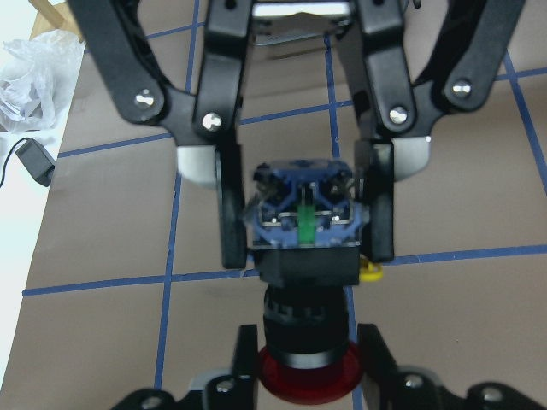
- Can you tell if the spot at column 125, row 113 is closer to the camera than the red cap at column 304, row 376? Yes or no?
= yes
- The spot at column 202, row 293 is how far from the red cap at column 304, row 376? Measure in centimeters.
= 39.9
- Is the spot at column 517, row 117 more in the foreground than the spot at column 301, row 359? Yes or no?
= no
- Any idea how far the spot at column 414, row 90 is from the spot at column 285, row 139? Measure in centimeters.
= 46.6
